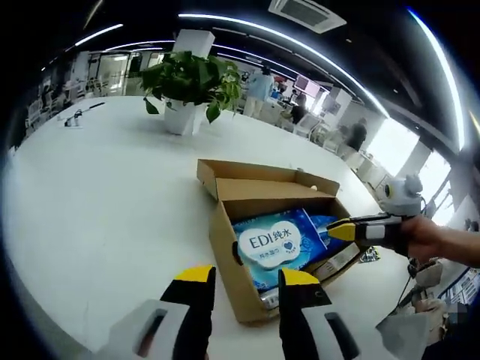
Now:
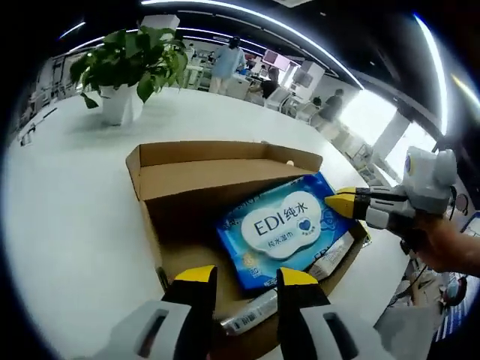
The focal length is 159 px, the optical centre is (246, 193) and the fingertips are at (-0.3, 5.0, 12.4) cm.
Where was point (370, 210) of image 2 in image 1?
[369, 227]
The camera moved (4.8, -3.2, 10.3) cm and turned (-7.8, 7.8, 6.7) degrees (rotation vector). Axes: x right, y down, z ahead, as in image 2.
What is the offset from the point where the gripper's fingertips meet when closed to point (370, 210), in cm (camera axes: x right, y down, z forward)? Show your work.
In image 1: (369, 227)
Lens distortion: too large to triangulate
Estimated depth ≈ 14.1 cm
Right of the camera ≈ 14.3 cm
Down from the camera ≈ 1.9 cm
From the fingertips = (right, down, depth) - fingertips = (14.3, 1.9, 14.1) - (-0.3, 5.0, 12.4) = (14.6, -3.1, 1.7) cm
Would the fingertips close on that exact spot? no
